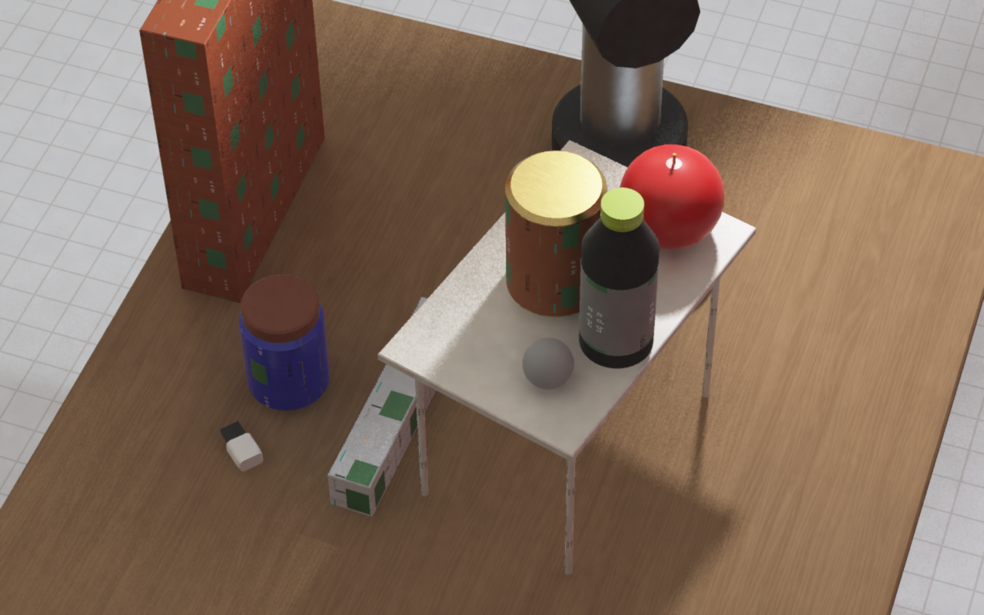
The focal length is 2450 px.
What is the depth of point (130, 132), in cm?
331.1
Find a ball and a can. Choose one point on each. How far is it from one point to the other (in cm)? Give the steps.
Ball: at (548, 363), depth: about 176.2 cm
Can: at (550, 229), depth: about 175.3 cm
Gap in the image plane: about 9.6 cm
Depth gap = 176.2 - 175.3 = 0.9 cm
Straight-line distance = sqrt(gap in the image plane^2 + depth gap^2) = sqrt(9.6^2 + 0.9^2) = 9.6 cm
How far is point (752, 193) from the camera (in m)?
2.175
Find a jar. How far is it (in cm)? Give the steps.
Location: (284, 342)
Opposite edges: (275, 274), (292, 409)
Size in the image = sqrt((292 - 275)^2 + (409 - 274)^2) = 136 px
Real size: about 11.5 cm
Distance from the camera = focal length * real size / size in the image = 2450 * 11.5 / 136 = 207.2 cm
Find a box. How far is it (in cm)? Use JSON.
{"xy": [231, 127], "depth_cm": 196.9}
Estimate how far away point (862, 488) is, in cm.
196.8
